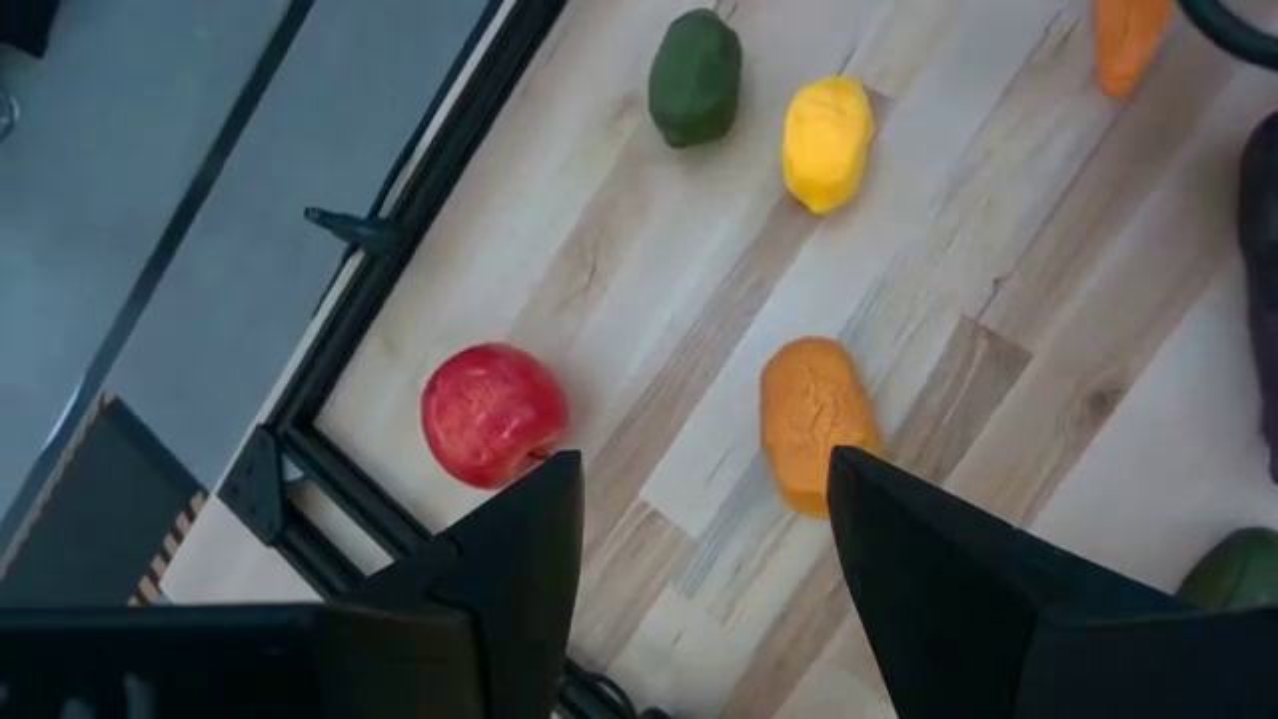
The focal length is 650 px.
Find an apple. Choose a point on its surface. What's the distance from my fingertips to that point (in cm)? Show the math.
Where the fingertips would meet: pixel (705, 479), depth: about 11.0 cm
Apple: pixel (490, 412), depth: about 34.5 cm
Forward = object depth - fingertip depth = 34.5 - 11.0 = 23.5 cm
Right of the fingertips: about -9.3 cm
Down from the fingertips: about 0.5 cm
Total distance = sqrt(forward^2 + right^2 + down^2) = sqrt(23.5^2 + (-9.3)^2 + 0.5^2) = 25.3 cm
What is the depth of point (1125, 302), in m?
0.319
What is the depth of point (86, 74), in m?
1.963
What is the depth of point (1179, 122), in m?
0.320
